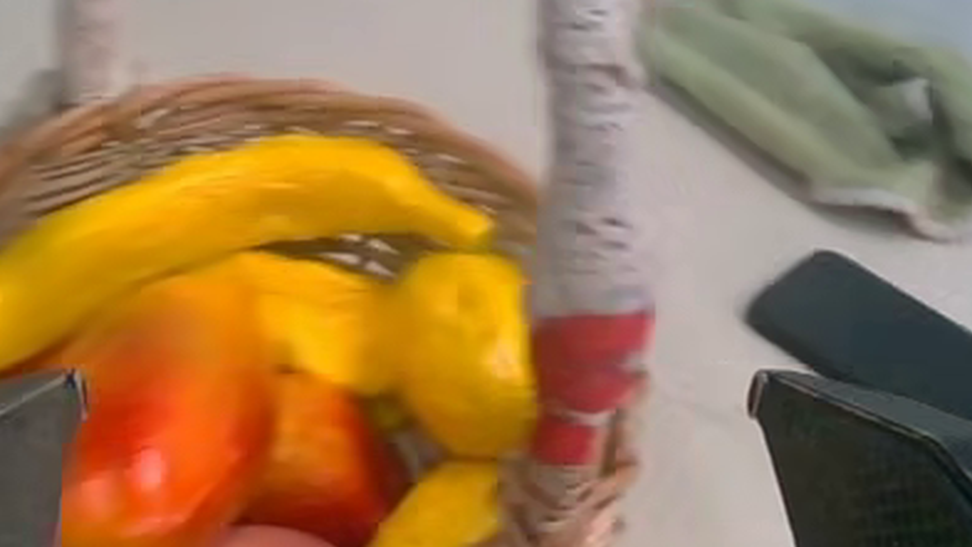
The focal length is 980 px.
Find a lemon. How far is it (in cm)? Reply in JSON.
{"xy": [458, 318], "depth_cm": 26.3}
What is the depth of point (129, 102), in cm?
28.5
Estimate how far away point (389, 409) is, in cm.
28.3
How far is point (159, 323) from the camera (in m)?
0.24
